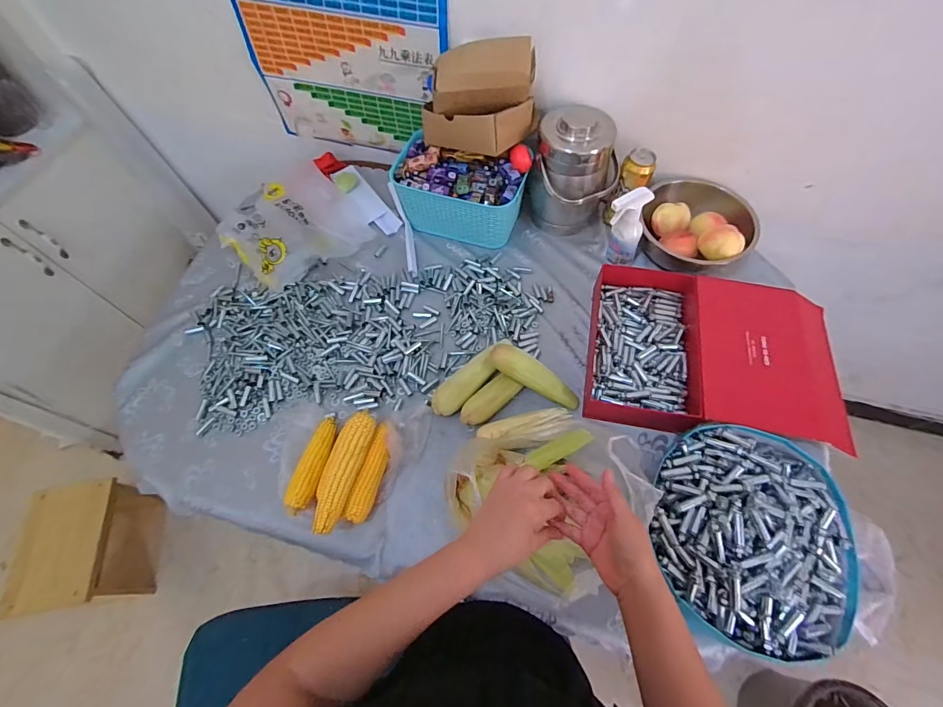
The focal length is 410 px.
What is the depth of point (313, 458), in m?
0.67
